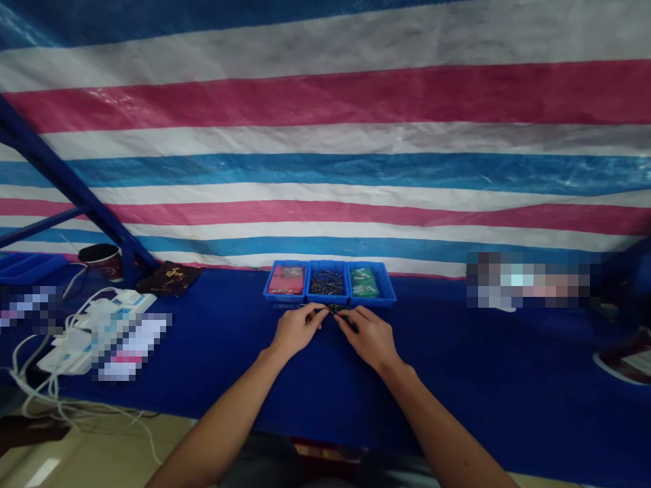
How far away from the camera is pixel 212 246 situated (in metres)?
0.545

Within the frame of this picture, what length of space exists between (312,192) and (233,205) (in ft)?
0.617

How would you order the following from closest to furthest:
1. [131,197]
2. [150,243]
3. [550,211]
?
[131,197], [550,211], [150,243]

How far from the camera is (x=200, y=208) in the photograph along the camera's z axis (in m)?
0.462

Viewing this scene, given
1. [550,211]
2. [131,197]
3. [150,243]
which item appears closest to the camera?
[131,197]

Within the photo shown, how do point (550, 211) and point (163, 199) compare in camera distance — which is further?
point (550, 211)

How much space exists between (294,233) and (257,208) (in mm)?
122

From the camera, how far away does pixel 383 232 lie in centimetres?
54.5

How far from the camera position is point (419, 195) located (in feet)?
1.446

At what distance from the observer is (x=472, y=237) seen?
21.45 inches

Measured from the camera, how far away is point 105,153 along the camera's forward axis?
1.161 feet

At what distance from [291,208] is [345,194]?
13.1 centimetres

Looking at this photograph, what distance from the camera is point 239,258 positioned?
0.580 m

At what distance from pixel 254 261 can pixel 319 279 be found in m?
0.196

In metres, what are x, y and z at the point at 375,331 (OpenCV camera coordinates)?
(0.084, 0.198, 0.384)

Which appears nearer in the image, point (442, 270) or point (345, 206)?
point (345, 206)

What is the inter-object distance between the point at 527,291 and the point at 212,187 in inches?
28.09

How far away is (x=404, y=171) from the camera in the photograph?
411mm

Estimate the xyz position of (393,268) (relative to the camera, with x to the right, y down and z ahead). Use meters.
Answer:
(0.179, 0.086, 0.605)

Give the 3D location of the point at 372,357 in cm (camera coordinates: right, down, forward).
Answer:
(7.5, 25.0, 36.9)

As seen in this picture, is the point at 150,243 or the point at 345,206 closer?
the point at 345,206

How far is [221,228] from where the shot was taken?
51.1 cm

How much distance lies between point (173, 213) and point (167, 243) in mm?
152
